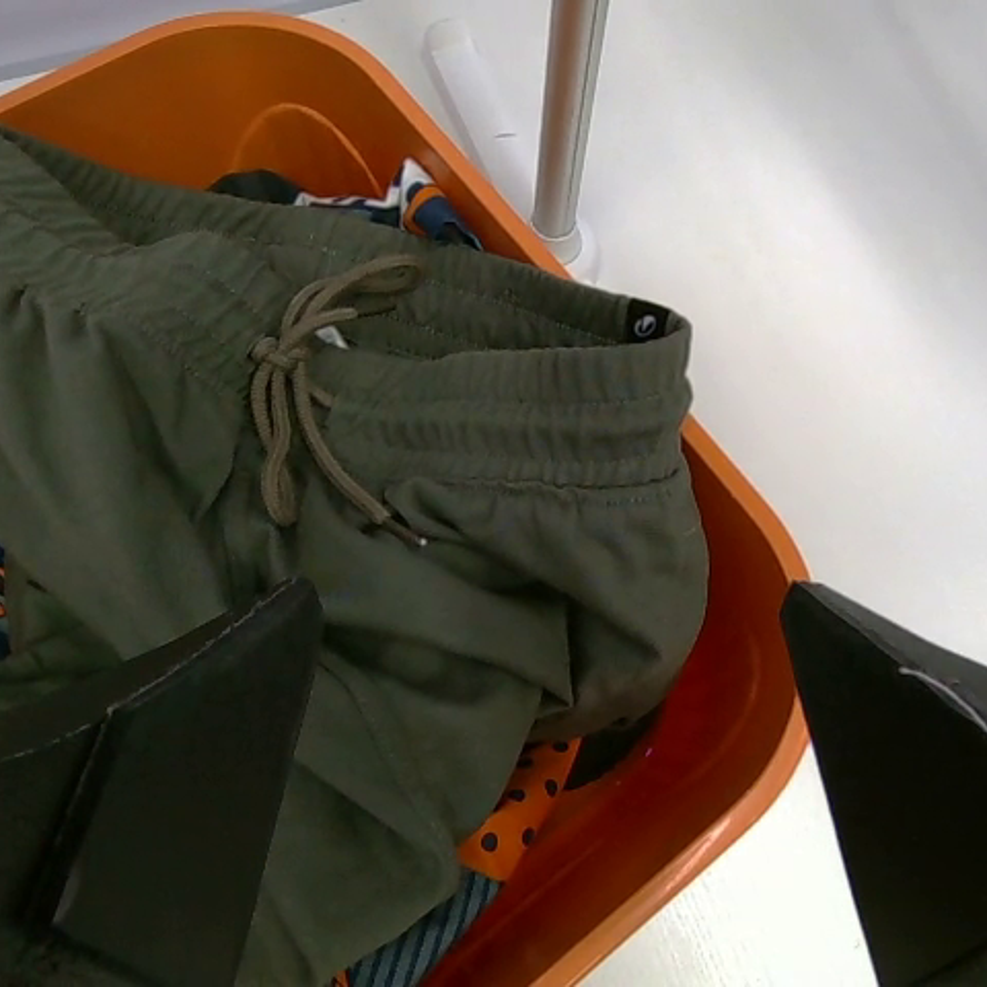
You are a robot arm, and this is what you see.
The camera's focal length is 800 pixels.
The gripper needs to line up with the orange basket at pixel (x=163, y=103); what side-to-side move does that take? (Unit: millimeters) Roughly is fine.
left: 177
Ignoring left-right and up-down, how far ahead of the fingers along the approach axis is the orange basket at pixel (x=163, y=103)? (Unit: millimeters) Roughly is fine. Just the number.
275
